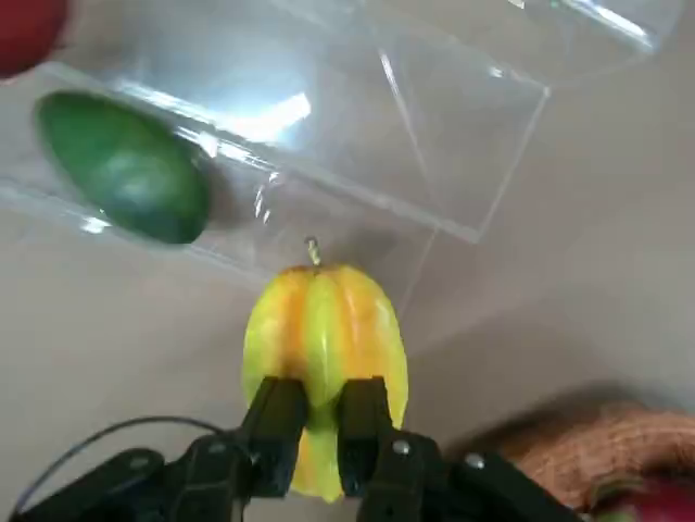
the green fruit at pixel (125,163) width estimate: 5.3 cm
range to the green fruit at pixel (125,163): 19.2 cm
